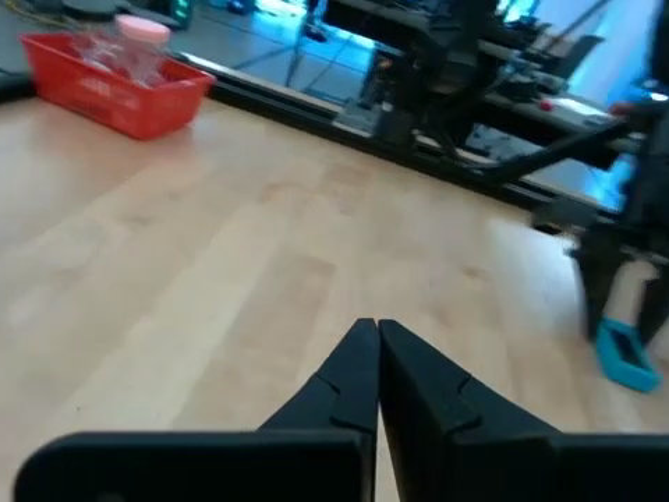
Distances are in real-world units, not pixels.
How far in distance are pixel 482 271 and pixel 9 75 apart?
19.50 inches

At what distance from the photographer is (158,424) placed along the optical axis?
204 millimetres

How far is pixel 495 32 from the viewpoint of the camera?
0.90 m

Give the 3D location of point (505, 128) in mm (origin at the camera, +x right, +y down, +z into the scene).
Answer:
(338, -241, 895)

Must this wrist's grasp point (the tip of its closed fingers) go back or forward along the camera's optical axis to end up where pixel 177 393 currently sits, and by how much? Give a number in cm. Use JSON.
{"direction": "forward", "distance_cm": 11.1}

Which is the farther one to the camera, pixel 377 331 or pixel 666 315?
pixel 666 315

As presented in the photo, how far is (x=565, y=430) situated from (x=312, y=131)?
17.78 inches

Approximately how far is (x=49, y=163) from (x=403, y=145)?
406 millimetres

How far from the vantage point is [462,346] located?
0.32m

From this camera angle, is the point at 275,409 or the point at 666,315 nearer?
the point at 275,409

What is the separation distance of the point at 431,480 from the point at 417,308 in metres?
0.28

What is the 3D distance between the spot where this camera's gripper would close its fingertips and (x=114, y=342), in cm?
17.9

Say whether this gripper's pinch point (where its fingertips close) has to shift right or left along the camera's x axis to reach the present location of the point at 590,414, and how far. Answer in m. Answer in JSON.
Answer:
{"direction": "right", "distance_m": 0.160}

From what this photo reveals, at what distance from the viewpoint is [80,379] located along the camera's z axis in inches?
8.30

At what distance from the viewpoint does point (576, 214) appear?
1.177ft

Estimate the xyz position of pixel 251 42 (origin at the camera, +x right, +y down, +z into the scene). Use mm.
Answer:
(-790, -1982, 4298)

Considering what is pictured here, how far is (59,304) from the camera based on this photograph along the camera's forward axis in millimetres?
245

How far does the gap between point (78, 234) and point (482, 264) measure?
340 millimetres

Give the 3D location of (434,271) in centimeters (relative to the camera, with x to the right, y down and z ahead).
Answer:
(8.7, 1.8, 39.4)

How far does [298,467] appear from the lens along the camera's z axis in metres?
0.04

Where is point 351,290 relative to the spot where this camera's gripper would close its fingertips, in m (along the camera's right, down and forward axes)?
(0.003, 0.009, 0.226)

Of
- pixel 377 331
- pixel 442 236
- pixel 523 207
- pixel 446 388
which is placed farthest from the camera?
pixel 523 207

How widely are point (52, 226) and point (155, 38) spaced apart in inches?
8.32

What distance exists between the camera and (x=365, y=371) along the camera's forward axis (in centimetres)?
7.7

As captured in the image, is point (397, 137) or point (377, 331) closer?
point (377, 331)

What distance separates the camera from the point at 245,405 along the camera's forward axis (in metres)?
0.23

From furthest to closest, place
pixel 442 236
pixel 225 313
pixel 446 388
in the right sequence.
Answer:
pixel 442 236 > pixel 225 313 > pixel 446 388
